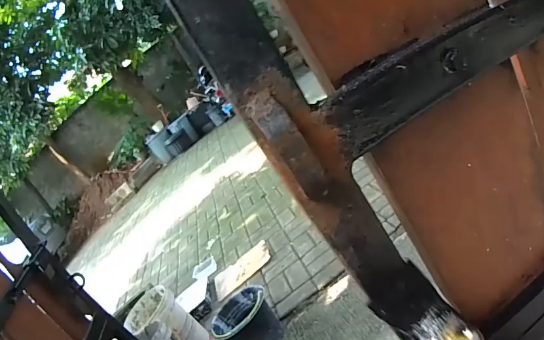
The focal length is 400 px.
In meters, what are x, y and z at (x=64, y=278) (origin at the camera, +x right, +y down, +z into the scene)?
(-0.640, 0.278, 1.055)

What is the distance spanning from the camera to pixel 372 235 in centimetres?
25.8

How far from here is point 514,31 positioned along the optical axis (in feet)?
0.796

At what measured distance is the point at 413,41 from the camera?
0.251 m

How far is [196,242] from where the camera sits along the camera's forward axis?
10.365ft

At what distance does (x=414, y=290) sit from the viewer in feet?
0.864

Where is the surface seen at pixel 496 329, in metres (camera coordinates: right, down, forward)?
(0.218, 0.159, 0.333)

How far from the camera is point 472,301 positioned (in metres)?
0.325

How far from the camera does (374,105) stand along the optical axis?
23.6 cm

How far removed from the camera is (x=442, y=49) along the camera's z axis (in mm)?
236

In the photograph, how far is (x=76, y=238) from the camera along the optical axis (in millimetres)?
9135
